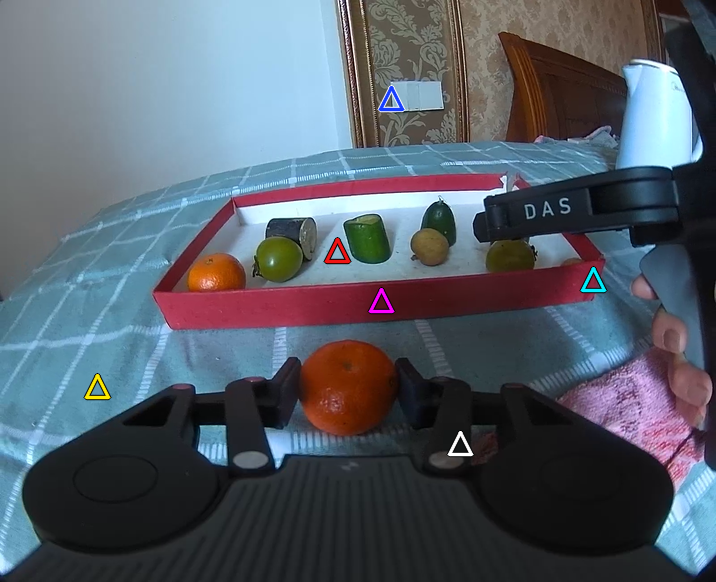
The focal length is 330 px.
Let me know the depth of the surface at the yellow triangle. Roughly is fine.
Approximately 7 inches.
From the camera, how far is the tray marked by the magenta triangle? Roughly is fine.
Its depth is about 7 inches.
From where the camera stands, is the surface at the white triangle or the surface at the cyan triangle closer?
The surface at the white triangle is nearer.
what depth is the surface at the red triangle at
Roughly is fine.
Somewhere near 11 inches.
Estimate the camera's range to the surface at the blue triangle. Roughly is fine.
31 inches from the camera.
